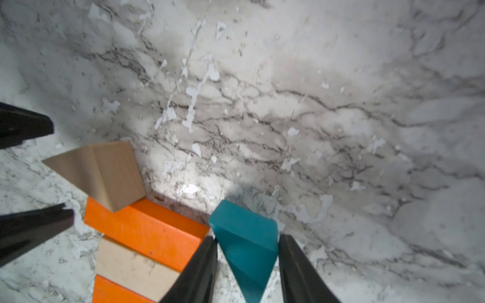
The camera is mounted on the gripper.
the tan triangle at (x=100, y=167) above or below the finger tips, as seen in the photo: above
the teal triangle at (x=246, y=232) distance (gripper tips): 1.3 cm
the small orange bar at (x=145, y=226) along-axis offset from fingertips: 1.8 cm
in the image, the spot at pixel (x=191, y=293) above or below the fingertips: below
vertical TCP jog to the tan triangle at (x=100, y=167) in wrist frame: up by 3.5 cm
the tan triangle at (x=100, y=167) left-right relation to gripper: left
